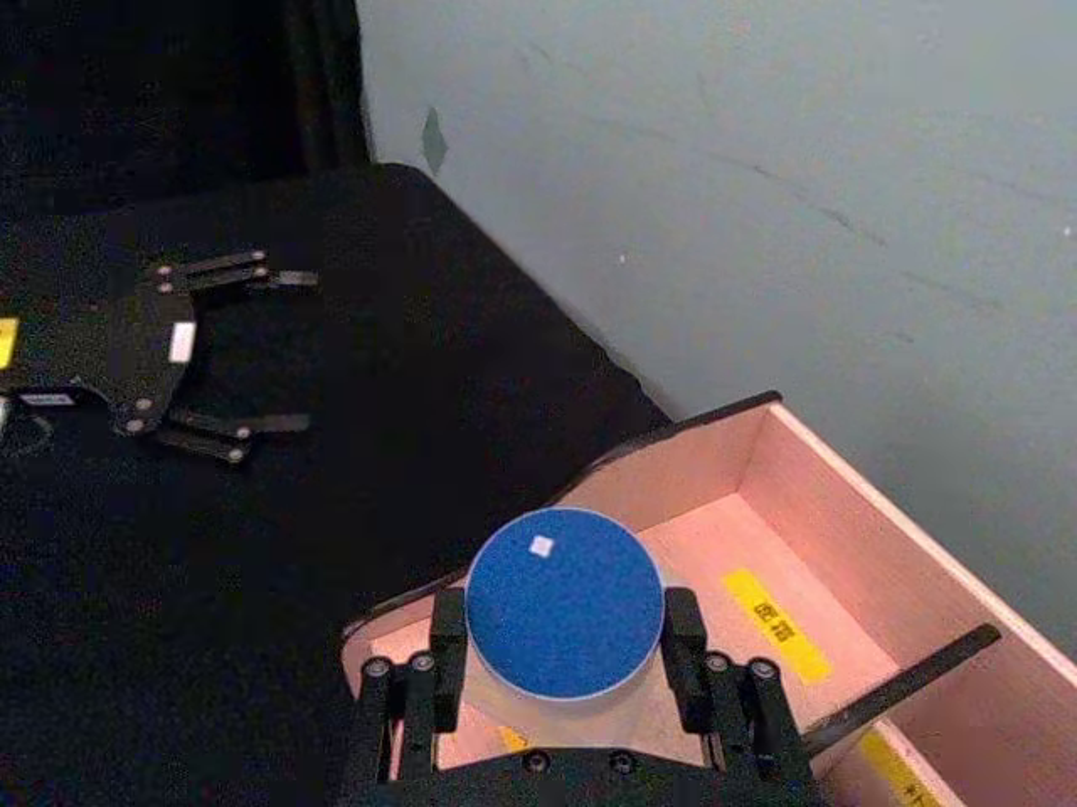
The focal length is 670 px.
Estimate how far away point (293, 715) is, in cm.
30.3
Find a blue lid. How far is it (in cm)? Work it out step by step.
Location: (566, 606)
Endpoints: (466, 603), (662, 603)
Size in pixels = 662 - 466 = 196 px
Physical size ≈ 4.5 cm
Distance = focal length × physical size / size in pixels = 670 × 4.5 / 196 = 15.4 cm
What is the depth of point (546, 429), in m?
0.45
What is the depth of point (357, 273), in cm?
59.2
